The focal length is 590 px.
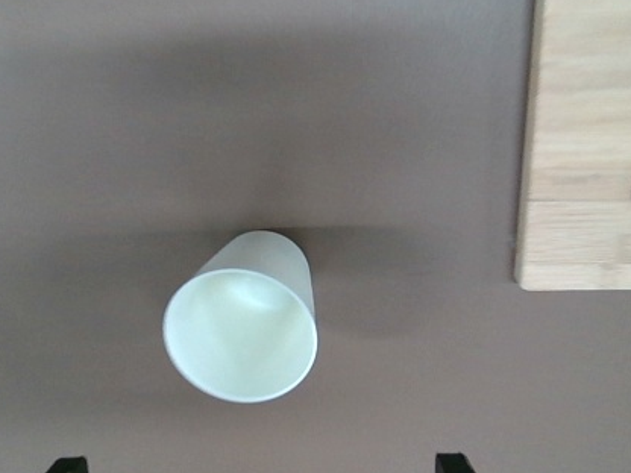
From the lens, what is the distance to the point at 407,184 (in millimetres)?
334

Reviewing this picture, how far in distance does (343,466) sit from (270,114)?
24.8 cm

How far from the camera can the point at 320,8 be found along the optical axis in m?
0.30

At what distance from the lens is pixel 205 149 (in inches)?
13.17

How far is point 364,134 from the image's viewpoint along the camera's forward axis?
32.6 cm

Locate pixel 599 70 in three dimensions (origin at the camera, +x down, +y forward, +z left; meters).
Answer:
(-0.082, 0.294, -0.141)

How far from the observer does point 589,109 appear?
30.1cm

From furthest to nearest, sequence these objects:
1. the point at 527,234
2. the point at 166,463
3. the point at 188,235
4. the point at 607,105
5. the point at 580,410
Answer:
the point at 166,463
the point at 580,410
the point at 188,235
the point at 527,234
the point at 607,105

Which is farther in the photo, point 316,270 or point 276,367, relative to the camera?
point 316,270

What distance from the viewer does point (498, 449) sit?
395 millimetres

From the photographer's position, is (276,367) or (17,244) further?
(17,244)

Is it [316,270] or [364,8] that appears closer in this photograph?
[364,8]

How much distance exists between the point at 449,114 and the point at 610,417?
22.7cm

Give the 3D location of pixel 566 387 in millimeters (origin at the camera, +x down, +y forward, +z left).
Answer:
(96, 374, -160)

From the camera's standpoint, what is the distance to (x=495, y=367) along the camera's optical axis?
0.37m

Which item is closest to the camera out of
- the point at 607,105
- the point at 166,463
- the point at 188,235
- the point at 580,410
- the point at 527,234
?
the point at 607,105

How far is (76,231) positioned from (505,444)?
31.2 cm

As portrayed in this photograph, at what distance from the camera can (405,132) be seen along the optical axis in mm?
324

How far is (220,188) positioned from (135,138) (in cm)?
5.6

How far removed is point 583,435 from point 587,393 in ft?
0.11

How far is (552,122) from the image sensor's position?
0.30 m

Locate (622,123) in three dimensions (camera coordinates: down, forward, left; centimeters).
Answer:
(-5.8, 30.2, -15.6)

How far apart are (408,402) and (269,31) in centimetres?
24.6
